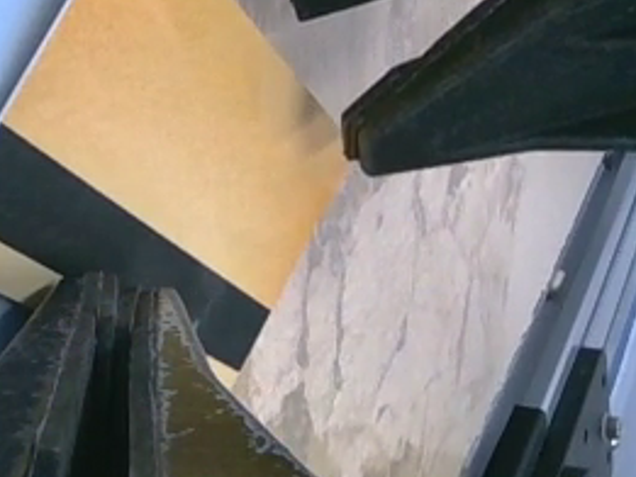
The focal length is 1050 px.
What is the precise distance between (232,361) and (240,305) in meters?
0.011

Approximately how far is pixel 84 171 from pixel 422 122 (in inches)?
2.18

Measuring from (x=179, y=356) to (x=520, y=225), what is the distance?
0.304 metres

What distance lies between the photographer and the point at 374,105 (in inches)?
6.56

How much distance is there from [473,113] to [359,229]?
0.096 metres

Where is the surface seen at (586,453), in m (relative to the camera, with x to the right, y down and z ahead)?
(0.108, 0.088, 0.464)

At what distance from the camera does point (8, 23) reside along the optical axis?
4.78 inches

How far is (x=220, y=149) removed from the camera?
16.4cm

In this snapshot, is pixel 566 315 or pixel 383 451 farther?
pixel 566 315

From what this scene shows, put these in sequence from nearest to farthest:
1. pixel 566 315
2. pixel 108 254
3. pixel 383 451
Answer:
pixel 108 254 → pixel 383 451 → pixel 566 315

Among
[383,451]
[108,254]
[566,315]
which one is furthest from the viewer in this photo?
[566,315]

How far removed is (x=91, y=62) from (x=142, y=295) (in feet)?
0.103

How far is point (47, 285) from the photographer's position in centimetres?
14.0

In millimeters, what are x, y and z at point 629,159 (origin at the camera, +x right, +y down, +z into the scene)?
(175, -47, 626)

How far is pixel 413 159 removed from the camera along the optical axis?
0.174 metres

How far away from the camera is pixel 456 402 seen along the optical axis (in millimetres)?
340

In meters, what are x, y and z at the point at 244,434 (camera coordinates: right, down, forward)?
(-0.007, 0.017, 0.092)

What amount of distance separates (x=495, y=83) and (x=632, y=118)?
0.085ft

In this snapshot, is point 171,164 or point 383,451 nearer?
point 171,164

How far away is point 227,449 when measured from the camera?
8.7 centimetres

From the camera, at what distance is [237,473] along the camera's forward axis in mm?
82

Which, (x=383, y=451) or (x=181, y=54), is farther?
(x=383, y=451)

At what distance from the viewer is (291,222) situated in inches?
7.39
